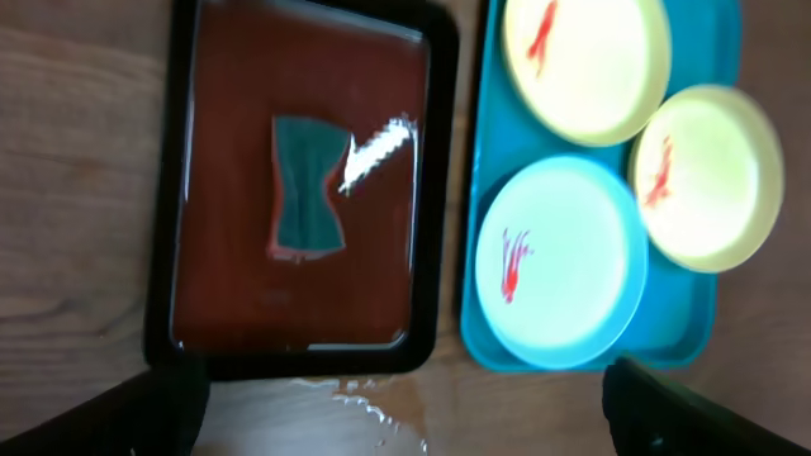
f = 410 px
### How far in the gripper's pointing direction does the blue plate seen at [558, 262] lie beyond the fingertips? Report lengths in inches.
Approx. 10.0 inches.

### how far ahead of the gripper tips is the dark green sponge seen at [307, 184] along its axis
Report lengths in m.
The dark green sponge seen at [307, 184]: 0.202 metres.

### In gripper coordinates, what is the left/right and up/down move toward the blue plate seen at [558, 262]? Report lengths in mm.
To line the gripper up with the blue plate seen at [558, 262] in its own frame, it should move 138 millimetres to the right and 121 millimetres down.

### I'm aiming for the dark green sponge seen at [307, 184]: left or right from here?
Going by the photo, left.

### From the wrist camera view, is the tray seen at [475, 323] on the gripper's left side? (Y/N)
N

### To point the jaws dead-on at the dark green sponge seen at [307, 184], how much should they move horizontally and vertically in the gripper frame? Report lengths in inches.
The gripper should go 2.7 inches to the left and 1.0 inches down.

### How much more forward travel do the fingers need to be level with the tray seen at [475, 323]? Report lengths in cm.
Close to 20.7 centimetres.

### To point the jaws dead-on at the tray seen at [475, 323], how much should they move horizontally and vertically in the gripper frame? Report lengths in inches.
Aligning the claw with the tray seen at [475, 323] in the end effector's frame takes 2.3 inches to the right and 6.0 inches down.

